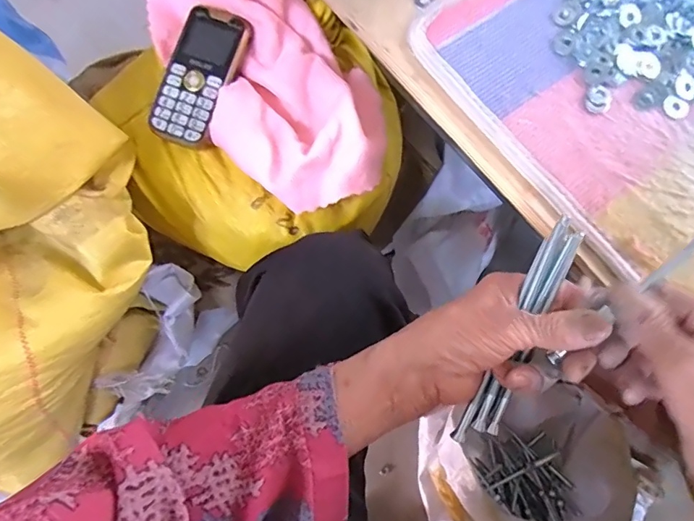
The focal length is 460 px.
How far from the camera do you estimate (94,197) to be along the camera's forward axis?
16.11 inches

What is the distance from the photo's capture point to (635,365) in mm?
266

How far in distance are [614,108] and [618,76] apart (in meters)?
0.030

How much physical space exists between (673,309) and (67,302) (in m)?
0.436

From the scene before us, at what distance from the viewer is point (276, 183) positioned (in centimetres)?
42.7

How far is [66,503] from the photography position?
0.259 metres

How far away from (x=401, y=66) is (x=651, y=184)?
8.52 inches

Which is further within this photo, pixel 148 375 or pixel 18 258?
pixel 148 375

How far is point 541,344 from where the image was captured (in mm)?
263

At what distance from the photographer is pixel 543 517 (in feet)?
2.087

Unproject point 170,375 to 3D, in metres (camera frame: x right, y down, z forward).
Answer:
(-0.196, 0.131, 0.532)

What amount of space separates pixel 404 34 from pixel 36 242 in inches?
14.59

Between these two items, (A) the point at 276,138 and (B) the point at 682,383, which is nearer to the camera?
(B) the point at 682,383

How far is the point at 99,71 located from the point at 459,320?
1.665 ft

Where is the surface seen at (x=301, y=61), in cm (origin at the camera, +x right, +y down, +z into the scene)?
(-4.0, -18.5, 45.0)

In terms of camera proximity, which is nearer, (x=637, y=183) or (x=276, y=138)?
(x=637, y=183)

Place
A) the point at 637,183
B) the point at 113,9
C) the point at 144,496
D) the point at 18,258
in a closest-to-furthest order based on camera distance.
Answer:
the point at 144,496, the point at 637,183, the point at 18,258, the point at 113,9

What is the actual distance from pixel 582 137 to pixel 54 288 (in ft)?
1.453

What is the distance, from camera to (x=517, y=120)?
36.0 cm

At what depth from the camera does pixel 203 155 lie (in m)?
0.452

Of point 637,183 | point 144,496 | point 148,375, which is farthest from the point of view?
point 148,375

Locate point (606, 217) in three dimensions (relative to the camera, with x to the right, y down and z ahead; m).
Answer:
(0.191, -0.031, 0.326)

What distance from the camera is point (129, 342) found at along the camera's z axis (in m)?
0.525
